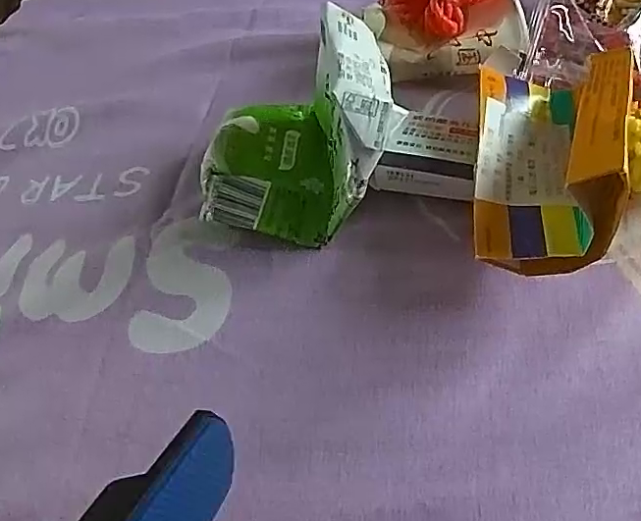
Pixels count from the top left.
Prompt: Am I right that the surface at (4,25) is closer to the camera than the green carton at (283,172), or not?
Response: no

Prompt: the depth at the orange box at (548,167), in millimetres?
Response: Somewhere near 222 mm.

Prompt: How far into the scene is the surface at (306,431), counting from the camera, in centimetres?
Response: Estimated at 20.0 cm.

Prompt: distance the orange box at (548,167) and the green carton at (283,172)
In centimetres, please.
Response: I get 11.8 cm.

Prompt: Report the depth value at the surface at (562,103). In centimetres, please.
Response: 24.4 cm from the camera.

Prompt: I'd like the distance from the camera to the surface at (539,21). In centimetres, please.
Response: Estimated at 26.4 cm.

